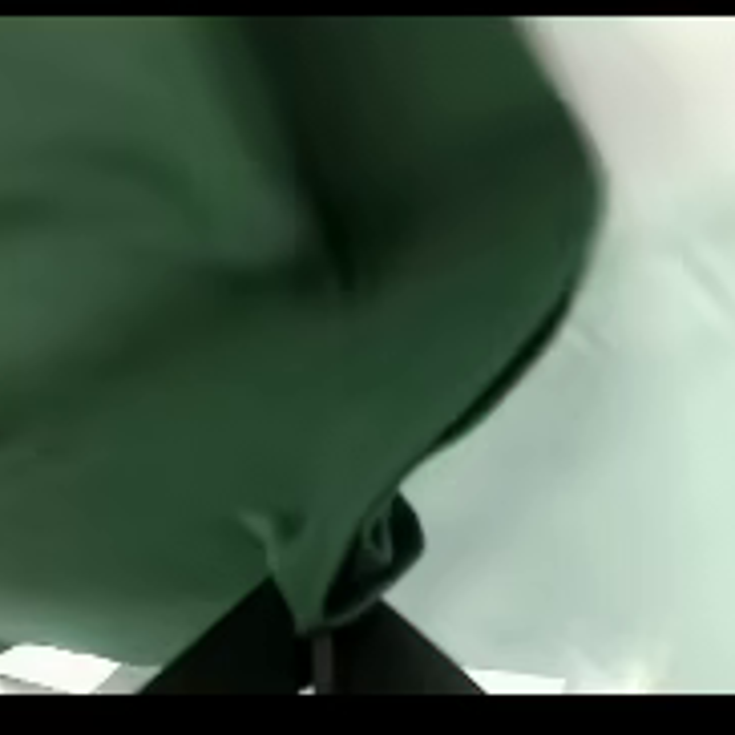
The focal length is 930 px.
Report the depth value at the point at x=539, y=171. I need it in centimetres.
22.0 centimetres
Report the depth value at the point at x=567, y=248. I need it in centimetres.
22.4 centimetres
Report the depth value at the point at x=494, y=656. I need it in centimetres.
28.7 centimetres
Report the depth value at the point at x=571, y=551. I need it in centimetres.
25.9 centimetres
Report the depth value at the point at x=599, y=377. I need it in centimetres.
23.3 centimetres
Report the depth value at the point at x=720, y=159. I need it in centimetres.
19.0 centimetres
